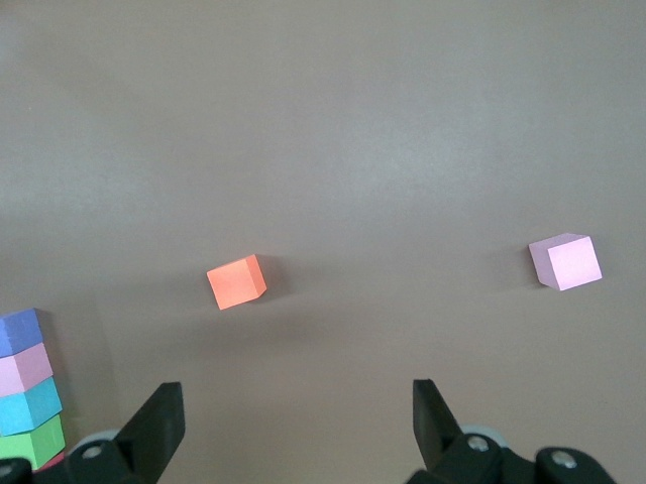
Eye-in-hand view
gripper to the orange cube seen at 236,281: go left or go right?
=> Left
How far must the jaws travel forward to reach the level of the orange cube seen at 236,281? I need it in cm.
=> 39.6 cm
